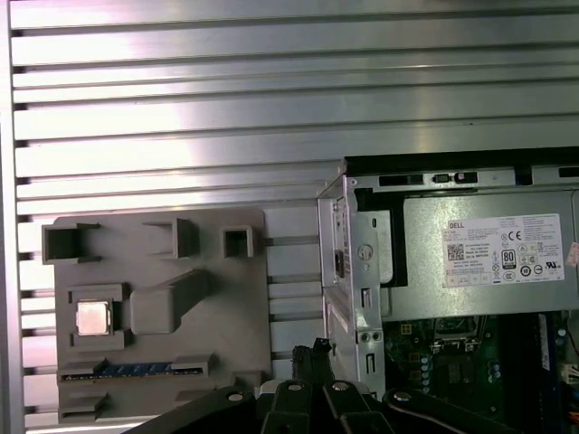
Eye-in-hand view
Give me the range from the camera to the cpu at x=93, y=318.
356 millimeters

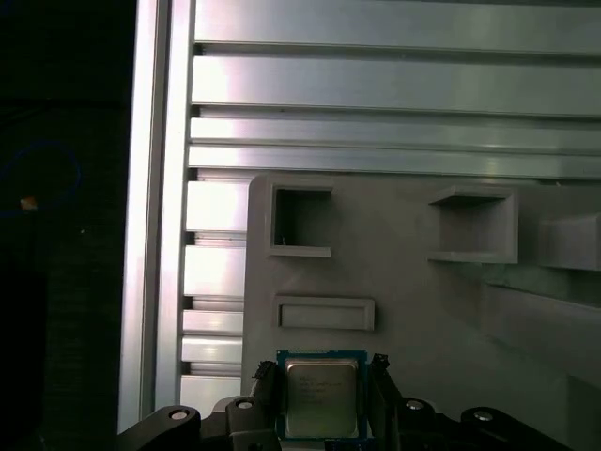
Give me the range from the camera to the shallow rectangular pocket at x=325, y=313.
214 millimeters

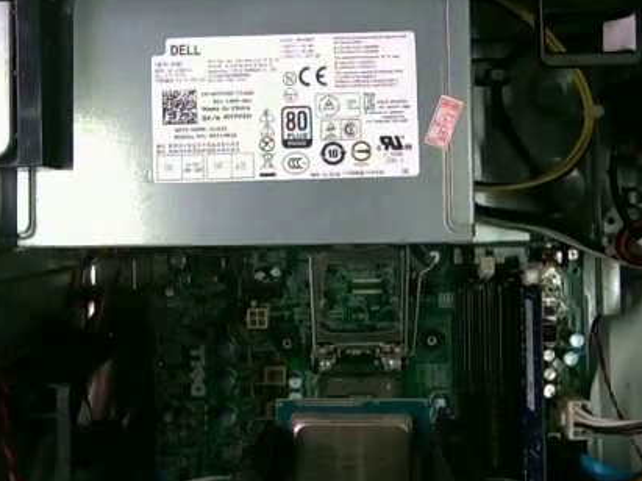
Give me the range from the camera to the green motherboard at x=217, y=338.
324 millimeters

